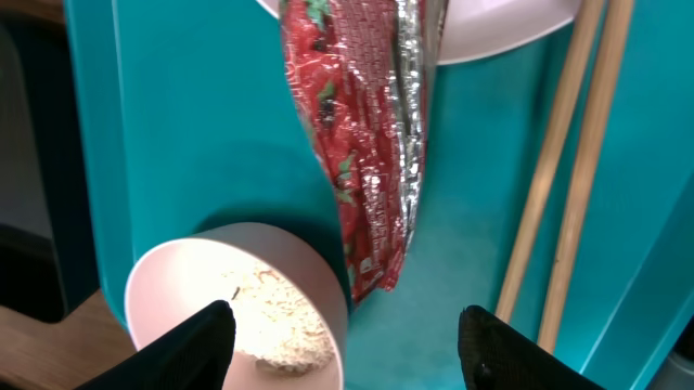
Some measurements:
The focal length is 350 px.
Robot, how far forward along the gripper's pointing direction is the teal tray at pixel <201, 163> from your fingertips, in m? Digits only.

0.115

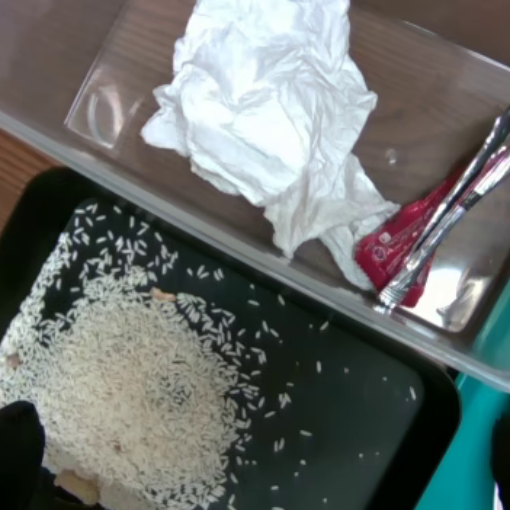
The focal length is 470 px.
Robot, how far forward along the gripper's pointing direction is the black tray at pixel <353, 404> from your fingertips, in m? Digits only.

0.144

